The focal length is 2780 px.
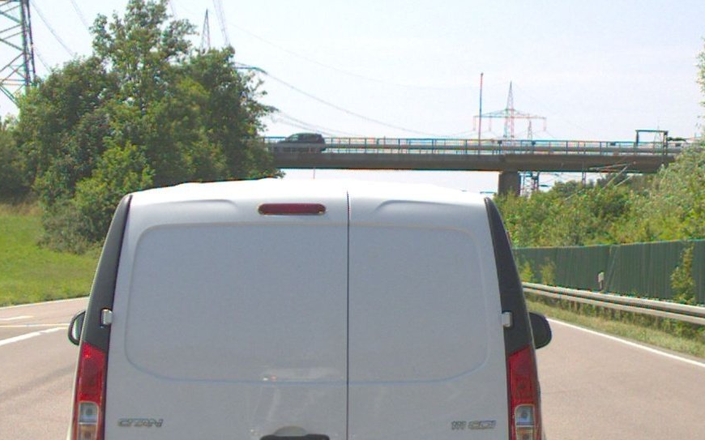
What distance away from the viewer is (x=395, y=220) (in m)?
9.52

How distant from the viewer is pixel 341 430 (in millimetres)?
9412

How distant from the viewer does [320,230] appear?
9.50 meters

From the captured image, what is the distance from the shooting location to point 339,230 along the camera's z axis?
9496mm

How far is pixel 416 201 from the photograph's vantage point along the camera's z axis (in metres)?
9.55

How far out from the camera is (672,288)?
60.5 metres

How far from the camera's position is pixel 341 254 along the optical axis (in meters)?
9.48

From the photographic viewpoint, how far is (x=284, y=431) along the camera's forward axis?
9.42 m
